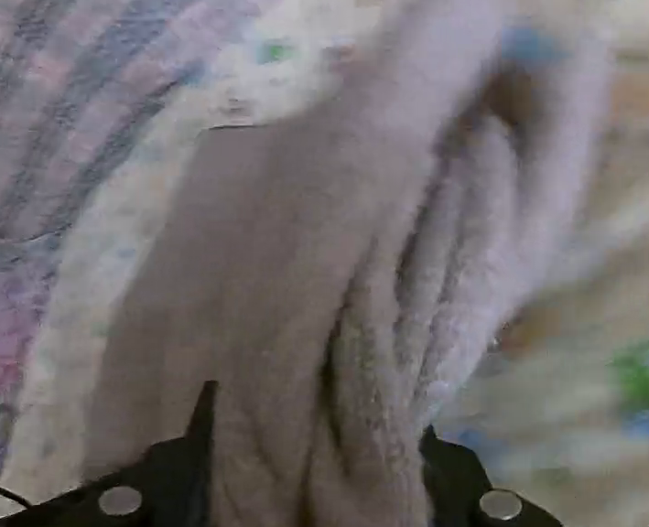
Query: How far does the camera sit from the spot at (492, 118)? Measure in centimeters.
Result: 13.4 cm
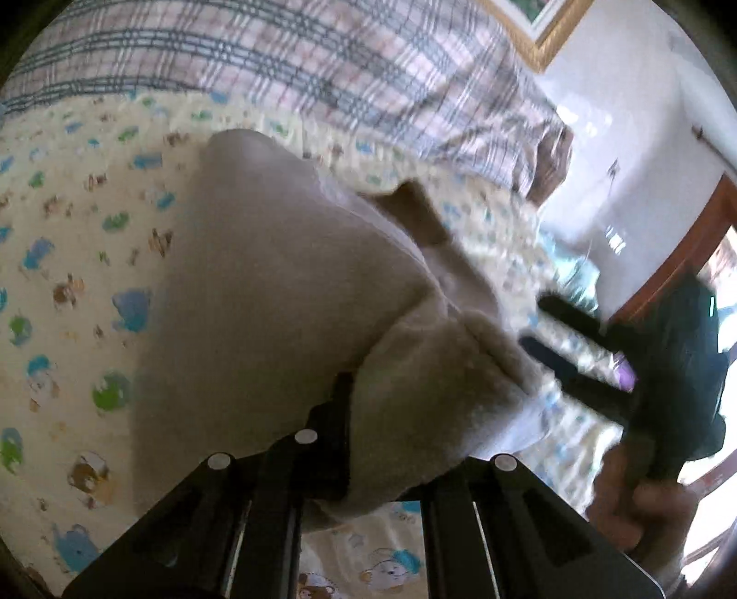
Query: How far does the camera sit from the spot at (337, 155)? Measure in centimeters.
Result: 37.0 cm
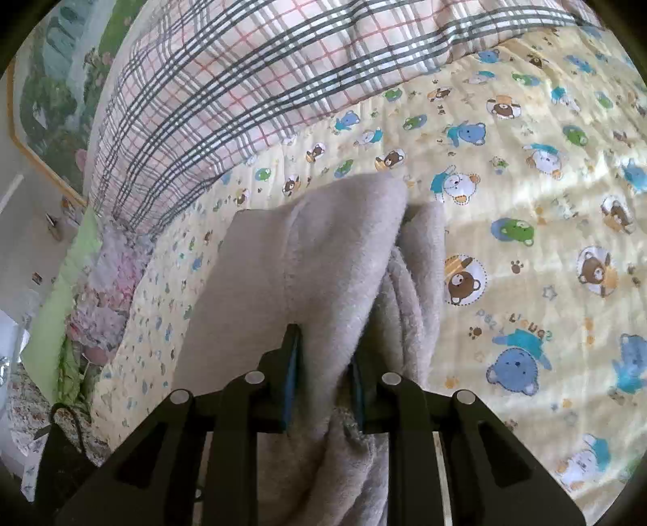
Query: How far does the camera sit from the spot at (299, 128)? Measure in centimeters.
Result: 31.8 cm
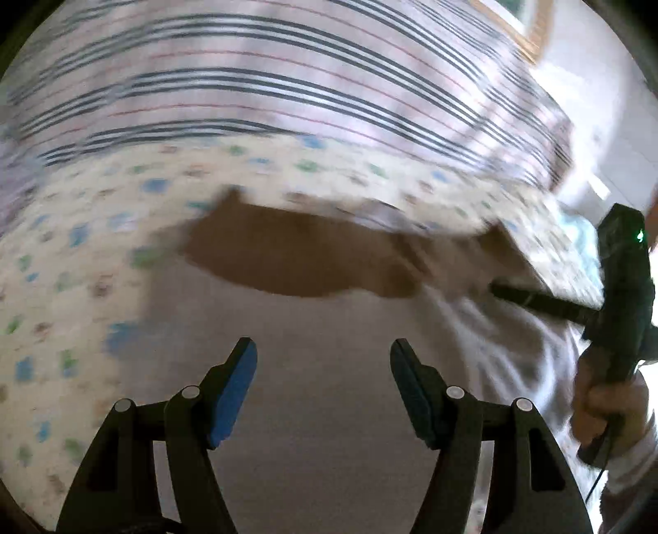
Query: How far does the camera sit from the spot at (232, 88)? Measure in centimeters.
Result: 25.3 cm
